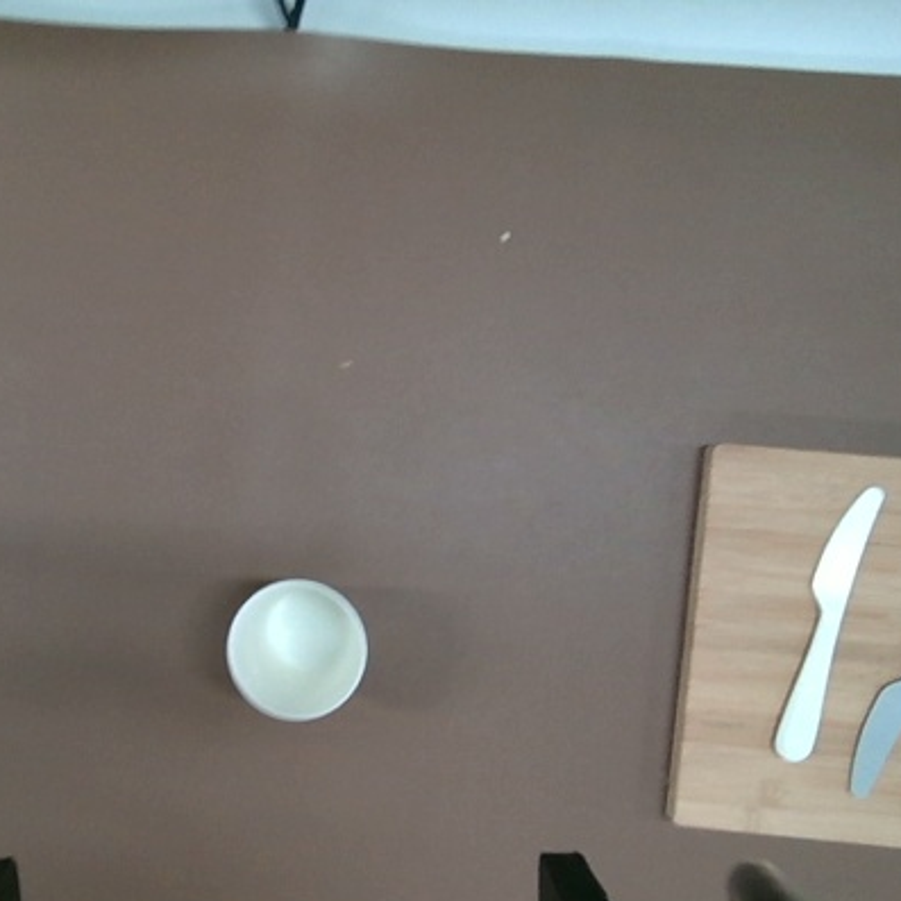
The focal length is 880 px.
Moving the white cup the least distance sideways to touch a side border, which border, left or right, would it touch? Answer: Left.
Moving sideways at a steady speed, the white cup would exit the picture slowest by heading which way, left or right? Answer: Right.
